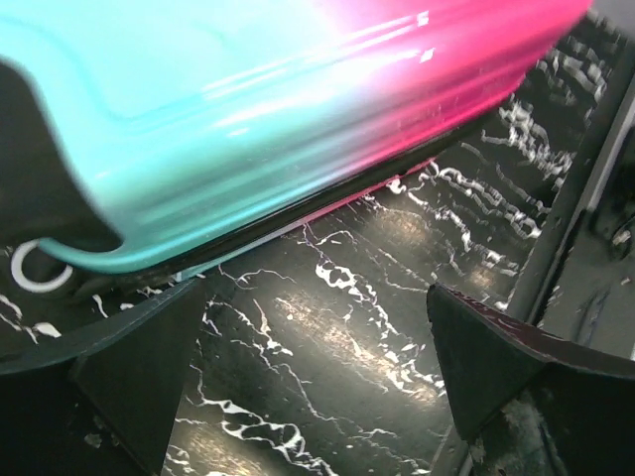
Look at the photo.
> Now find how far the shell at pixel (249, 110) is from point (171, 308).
Close to 0.094 m.
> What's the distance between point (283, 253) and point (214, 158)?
0.231 m
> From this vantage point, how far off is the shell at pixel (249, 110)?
Estimated at 0.168 m.
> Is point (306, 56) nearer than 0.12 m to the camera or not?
no
